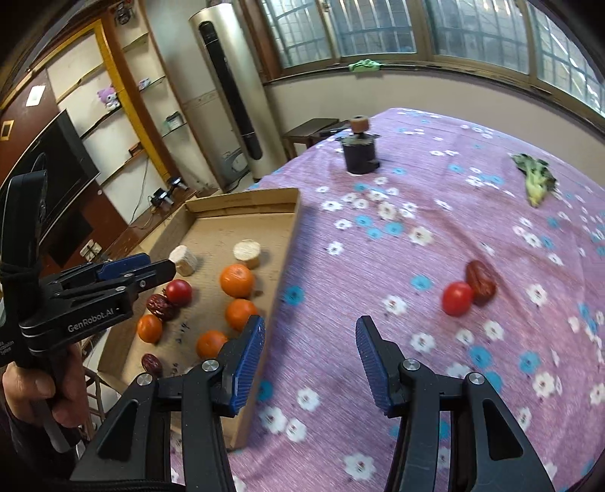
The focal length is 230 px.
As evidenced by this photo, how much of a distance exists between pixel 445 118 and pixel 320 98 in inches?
49.66

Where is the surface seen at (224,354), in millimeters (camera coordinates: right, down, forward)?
(-33, 37, 83)

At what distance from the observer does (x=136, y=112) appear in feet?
3.77

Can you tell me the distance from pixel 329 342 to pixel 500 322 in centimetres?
16.5

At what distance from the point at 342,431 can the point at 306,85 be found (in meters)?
1.90

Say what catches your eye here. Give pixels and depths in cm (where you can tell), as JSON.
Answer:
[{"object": "date", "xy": [480, 282], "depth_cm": 16.5}, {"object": "cardboard tray", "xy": [286, 241]}, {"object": "round knob", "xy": [360, 124], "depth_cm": 31.2}, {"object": "green leafy vegetable", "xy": [535, 180]}, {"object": "red tomato", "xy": [179, 291], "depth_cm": 23.7}]

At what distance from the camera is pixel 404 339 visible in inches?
7.10

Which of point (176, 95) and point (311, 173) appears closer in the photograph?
point (311, 173)

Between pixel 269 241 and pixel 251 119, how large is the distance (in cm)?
173.4

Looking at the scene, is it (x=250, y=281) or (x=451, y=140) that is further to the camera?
(x=451, y=140)

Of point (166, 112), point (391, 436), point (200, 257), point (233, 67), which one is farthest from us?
point (166, 112)

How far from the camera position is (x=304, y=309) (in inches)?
8.89

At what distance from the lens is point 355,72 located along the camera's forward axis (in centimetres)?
106.9

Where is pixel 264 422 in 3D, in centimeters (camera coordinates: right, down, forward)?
(-3.7, 13.6, 16.0)

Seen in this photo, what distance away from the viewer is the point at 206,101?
1567 mm

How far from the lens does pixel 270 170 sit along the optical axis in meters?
1.95

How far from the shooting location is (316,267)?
0.26 metres

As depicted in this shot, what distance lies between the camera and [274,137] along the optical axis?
1.78m
